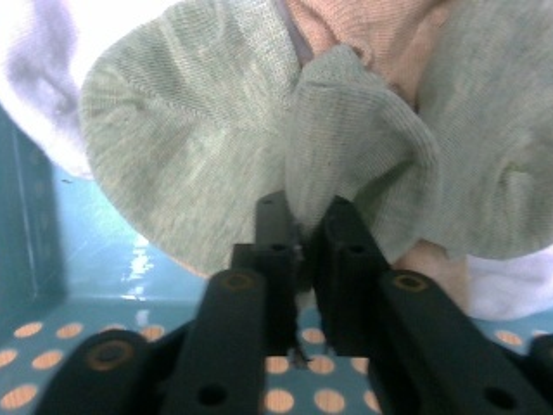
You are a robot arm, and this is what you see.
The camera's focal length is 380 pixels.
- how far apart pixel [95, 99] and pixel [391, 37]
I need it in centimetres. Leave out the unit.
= 8.9
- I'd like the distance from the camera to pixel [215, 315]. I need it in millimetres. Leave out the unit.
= 62
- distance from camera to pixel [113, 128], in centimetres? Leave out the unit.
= 10.6
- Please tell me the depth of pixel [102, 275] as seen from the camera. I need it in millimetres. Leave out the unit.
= 152
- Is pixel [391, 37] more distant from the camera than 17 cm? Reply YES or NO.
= NO
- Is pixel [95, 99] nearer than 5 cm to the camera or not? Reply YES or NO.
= NO
